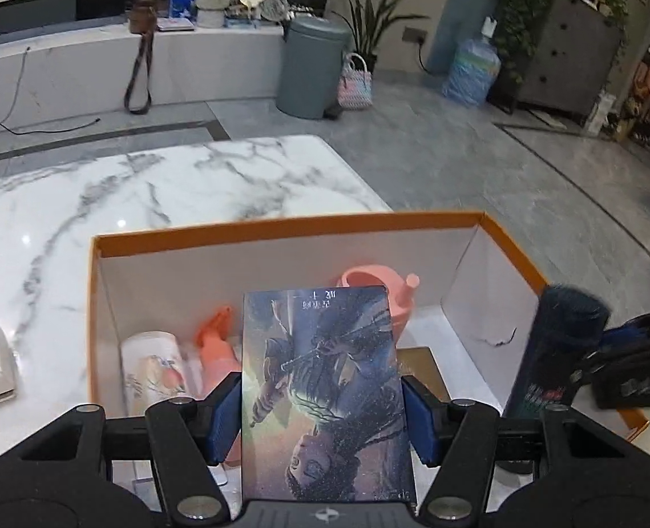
depth of the surface at (633, 7) (metres) ... 2.55
the surface at (492, 79) → the surface at (633, 7) length (metres) ... 2.19
range to the surface at (294, 269) (metres) ... 0.29
camera-to-surface at (27, 419) distance (metres) ... 0.23
